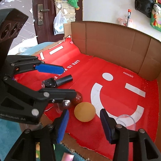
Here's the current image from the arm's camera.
**width of the orange ball seen at (84, 112)? Tell me briefly.**
I'd estimate 3.7 cm.

**Estimate how far the dark red round cap seen at (78, 98) lies from the black nail polish bottle seen at (56, 81) in the physical scene. Tell me briefly.**
About 7.3 cm apart.

**Okay, the black nail polish bottle seen at (56, 81) versus the dark red round cap seen at (78, 98): which one's closer to the camera? Tell me briefly.**
It's the dark red round cap.

**Estimate how far from the lens the orange ball seen at (84, 112) is. Tell me briefly.**
The orange ball seen at (84, 112) sits about 13.2 cm away.

